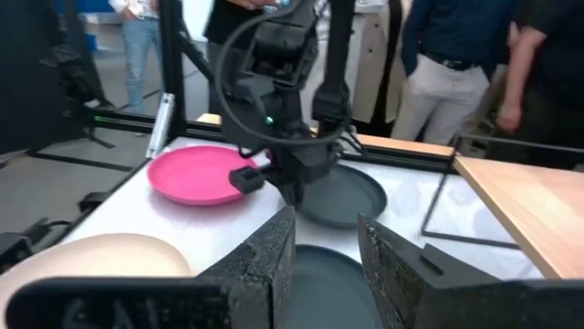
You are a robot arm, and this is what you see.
end effector tip to the dark grey plate seen at (x=331, y=301) distance: 28.8 cm
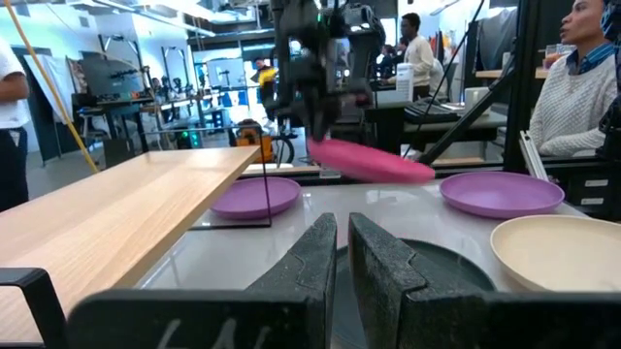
end effector tip to the dark grey plate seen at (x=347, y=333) distance: 26.2 cm
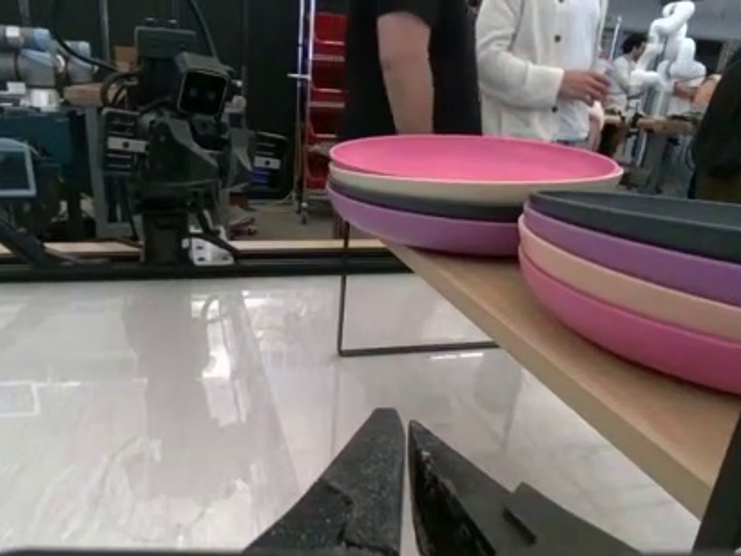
end effector tip to the purple plate seen at (x=453, y=236) distance: 24.3 cm
